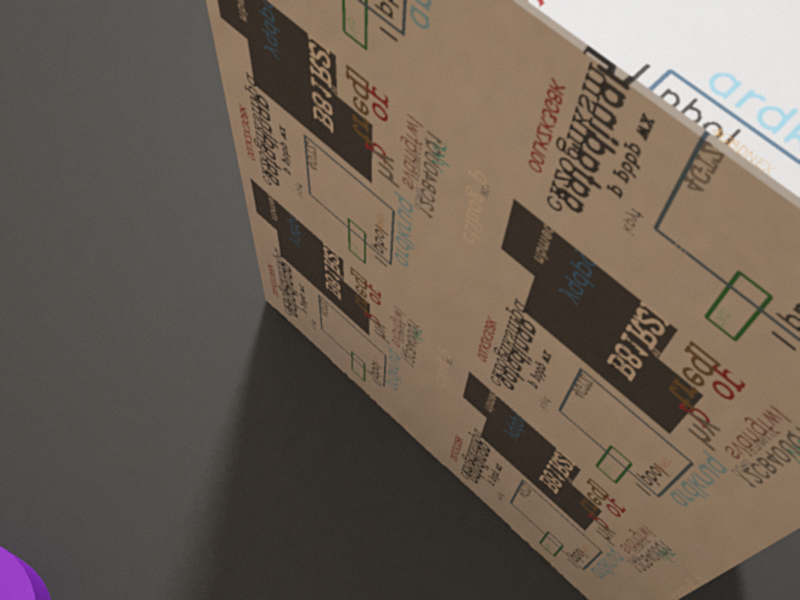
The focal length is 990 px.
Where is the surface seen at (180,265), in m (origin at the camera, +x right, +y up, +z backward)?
(-0.080, 0.013, -0.360)

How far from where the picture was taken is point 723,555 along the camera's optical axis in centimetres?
21.6

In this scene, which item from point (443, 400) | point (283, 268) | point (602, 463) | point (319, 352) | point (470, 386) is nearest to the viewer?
point (602, 463)

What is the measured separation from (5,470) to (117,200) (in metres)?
0.107

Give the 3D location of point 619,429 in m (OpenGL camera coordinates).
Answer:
(0.047, -0.028, -0.212)

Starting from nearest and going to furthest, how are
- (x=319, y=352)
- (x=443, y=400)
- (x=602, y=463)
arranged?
(x=602, y=463), (x=443, y=400), (x=319, y=352)

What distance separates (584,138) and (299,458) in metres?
0.204

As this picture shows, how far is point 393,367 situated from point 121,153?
155 millimetres

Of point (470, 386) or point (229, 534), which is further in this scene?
point (229, 534)

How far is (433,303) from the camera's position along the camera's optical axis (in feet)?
0.790

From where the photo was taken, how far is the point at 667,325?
0.170 metres

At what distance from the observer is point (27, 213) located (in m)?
0.367

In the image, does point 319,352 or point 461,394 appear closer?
point 461,394

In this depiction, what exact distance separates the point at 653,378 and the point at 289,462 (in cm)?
17.1

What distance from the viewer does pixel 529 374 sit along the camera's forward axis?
22.7cm

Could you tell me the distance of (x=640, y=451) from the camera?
21.1 centimetres

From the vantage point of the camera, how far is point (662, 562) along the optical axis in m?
0.245

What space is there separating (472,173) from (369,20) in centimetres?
3.3

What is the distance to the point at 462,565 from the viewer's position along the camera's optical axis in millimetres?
316

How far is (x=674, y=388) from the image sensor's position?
0.599 ft

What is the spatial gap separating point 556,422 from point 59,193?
22.6cm

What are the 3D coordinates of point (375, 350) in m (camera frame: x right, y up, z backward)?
(-0.007, -0.015, -0.300)

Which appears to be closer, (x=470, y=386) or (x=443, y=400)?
(x=470, y=386)
